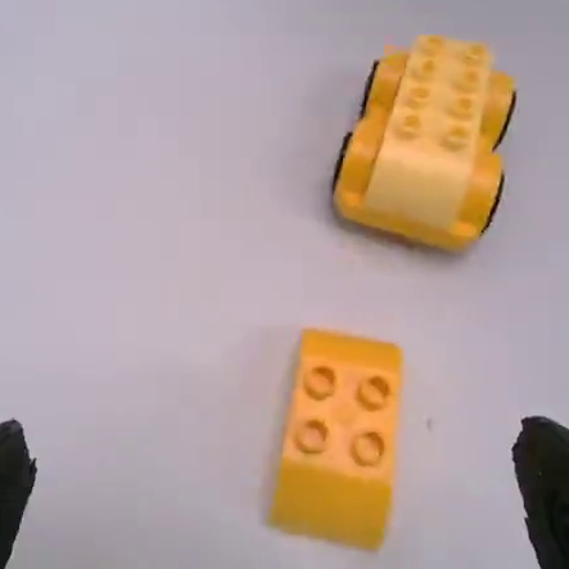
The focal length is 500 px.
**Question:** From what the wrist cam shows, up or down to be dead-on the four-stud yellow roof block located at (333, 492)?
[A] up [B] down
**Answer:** B

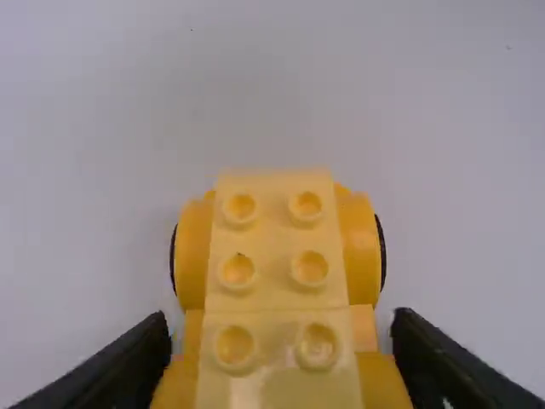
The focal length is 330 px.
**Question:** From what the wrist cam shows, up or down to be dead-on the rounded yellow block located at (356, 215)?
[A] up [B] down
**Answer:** A

